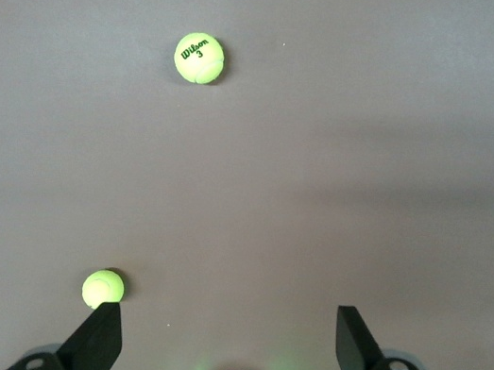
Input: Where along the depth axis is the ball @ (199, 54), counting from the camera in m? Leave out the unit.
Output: 0.49
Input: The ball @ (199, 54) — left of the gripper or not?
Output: yes
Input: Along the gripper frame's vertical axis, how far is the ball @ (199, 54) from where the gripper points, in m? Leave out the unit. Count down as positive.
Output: -0.21
